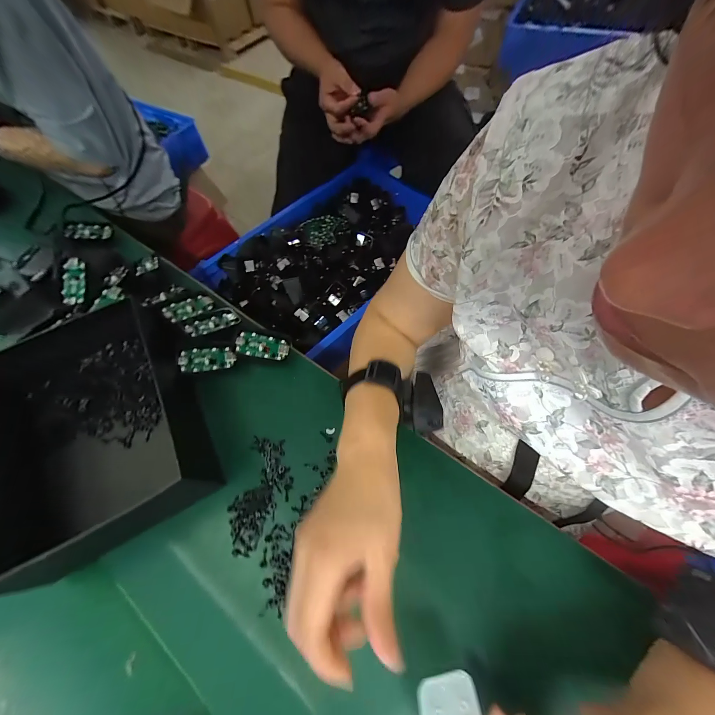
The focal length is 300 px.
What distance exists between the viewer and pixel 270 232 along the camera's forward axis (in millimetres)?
746

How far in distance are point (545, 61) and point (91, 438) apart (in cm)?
144.2

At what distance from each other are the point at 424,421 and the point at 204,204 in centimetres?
99.9

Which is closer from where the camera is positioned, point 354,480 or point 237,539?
point 354,480

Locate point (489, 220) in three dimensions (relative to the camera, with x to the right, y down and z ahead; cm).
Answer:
(8.3, -8.6, 18.9)

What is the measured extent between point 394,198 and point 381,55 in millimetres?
289

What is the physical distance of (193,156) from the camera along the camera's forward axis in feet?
3.642

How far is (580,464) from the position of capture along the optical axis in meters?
0.236

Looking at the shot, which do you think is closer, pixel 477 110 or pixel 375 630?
pixel 375 630

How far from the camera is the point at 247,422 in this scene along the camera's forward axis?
363 mm

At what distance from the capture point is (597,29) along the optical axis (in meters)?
0.870

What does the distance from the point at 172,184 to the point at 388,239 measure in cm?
55.6

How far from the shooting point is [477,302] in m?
0.232

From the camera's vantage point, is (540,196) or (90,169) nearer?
(540,196)

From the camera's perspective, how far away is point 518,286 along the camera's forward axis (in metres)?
0.202

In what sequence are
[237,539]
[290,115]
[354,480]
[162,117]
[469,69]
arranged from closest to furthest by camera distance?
[354,480]
[237,539]
[290,115]
[162,117]
[469,69]

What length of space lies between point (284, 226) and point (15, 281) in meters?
0.524

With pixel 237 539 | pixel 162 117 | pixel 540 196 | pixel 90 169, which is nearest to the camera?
pixel 540 196

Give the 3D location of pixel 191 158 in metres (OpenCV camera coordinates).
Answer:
(-0.610, -0.733, 1.112)

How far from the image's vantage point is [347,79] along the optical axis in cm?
57.1

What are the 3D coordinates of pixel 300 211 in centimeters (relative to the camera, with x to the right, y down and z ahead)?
(-14.9, -38.5, 79.5)

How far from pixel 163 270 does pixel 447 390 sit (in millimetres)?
446

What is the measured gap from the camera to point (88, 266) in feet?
1.426
